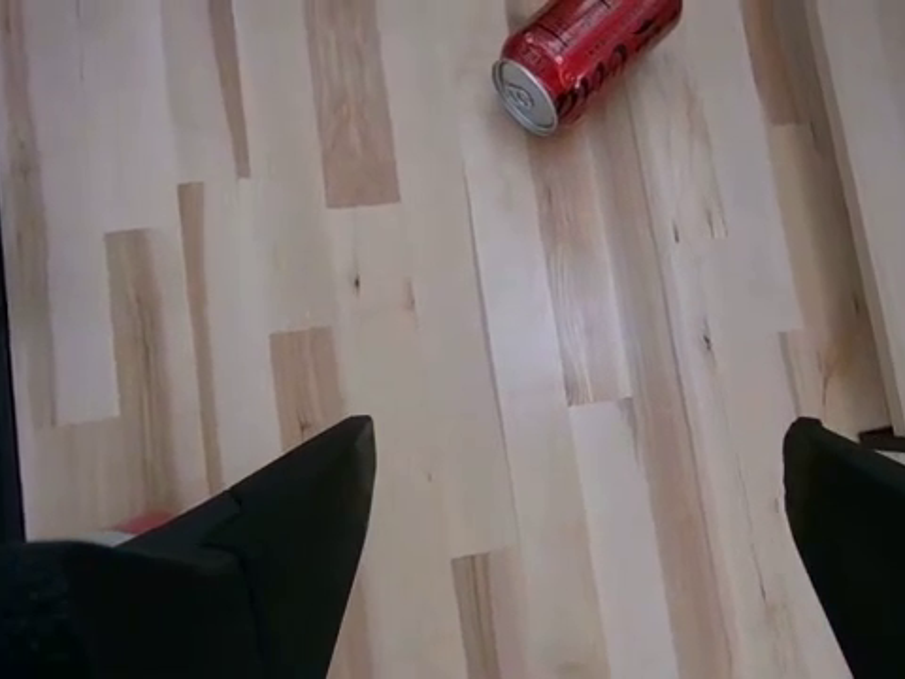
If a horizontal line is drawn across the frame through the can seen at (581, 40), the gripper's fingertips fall below it.
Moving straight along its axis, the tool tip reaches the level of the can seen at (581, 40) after 30 centimetres.
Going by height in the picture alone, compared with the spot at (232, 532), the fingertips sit higher.
